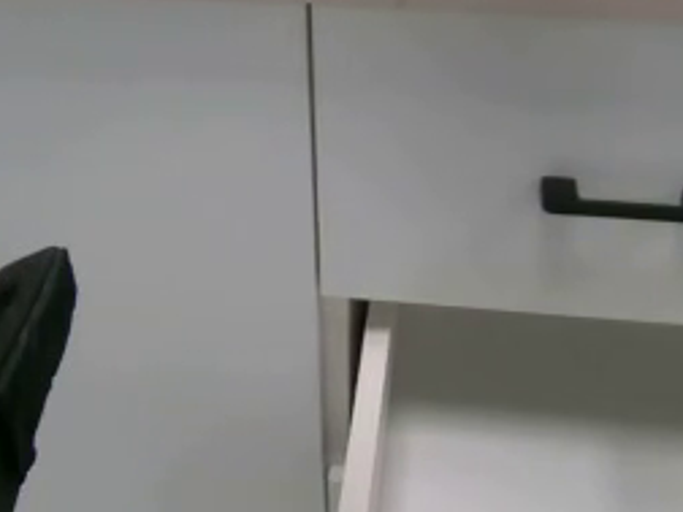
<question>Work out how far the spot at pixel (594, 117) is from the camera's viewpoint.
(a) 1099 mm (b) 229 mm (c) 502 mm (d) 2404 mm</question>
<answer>c</answer>
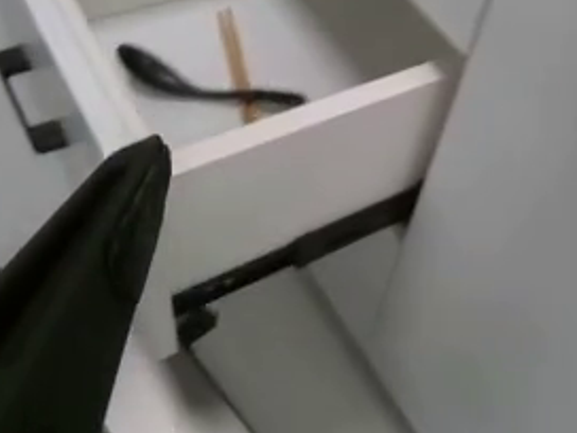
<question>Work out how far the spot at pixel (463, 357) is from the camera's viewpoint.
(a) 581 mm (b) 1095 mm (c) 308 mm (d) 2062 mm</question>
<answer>a</answer>
